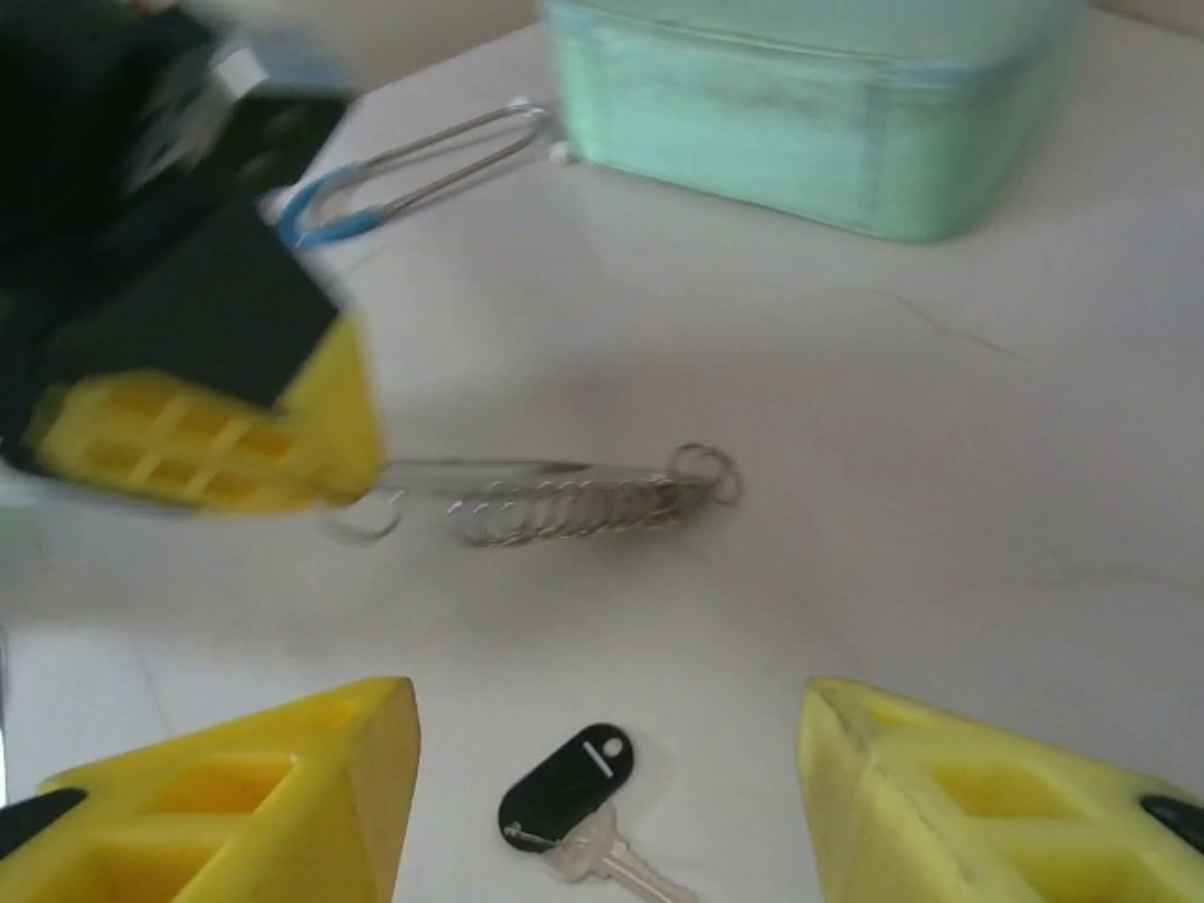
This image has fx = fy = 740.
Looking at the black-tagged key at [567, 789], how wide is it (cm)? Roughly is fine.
2 cm
